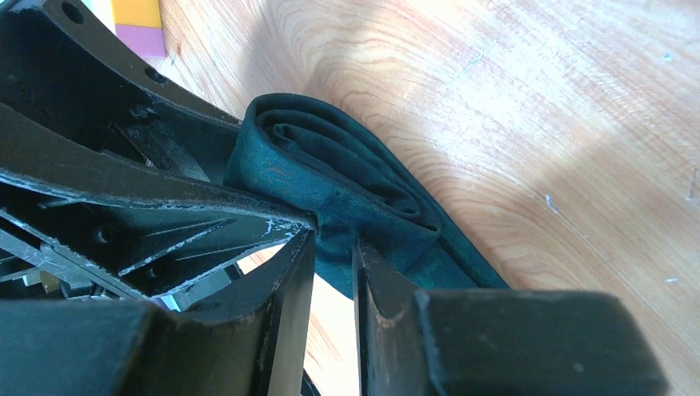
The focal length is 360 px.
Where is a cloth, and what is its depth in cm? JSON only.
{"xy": [312, 161], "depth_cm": 13.6}
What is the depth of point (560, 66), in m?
0.108
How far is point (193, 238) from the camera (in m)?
0.137
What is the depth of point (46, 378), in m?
0.029
